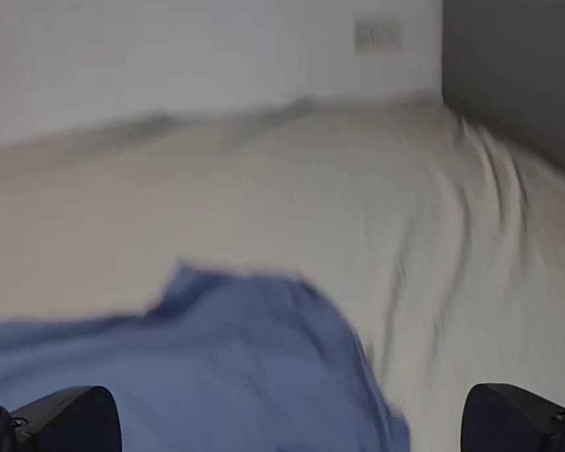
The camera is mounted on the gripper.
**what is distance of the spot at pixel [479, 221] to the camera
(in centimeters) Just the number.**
59.9

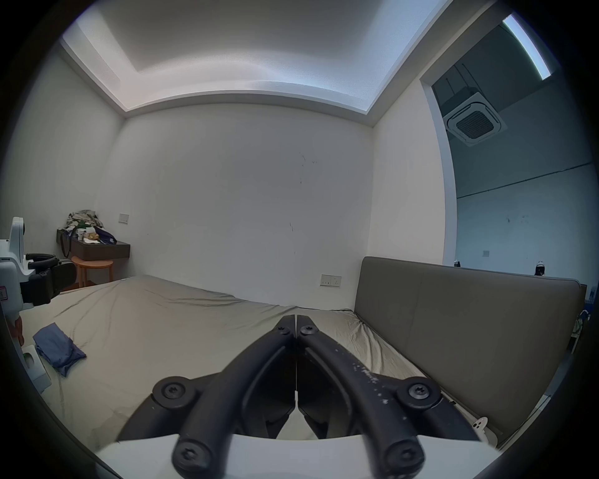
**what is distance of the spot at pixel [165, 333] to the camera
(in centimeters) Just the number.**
59.9

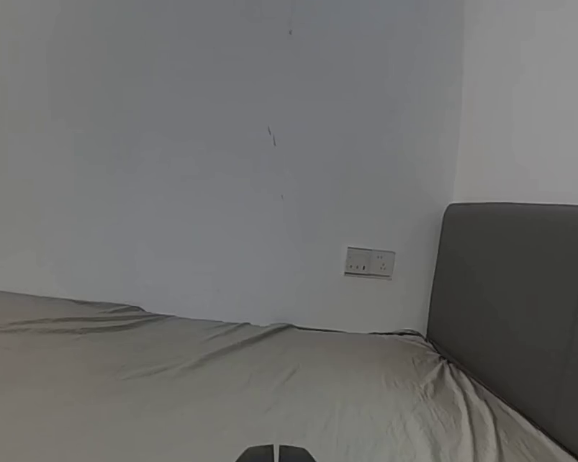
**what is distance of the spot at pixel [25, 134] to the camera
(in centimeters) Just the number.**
128.8

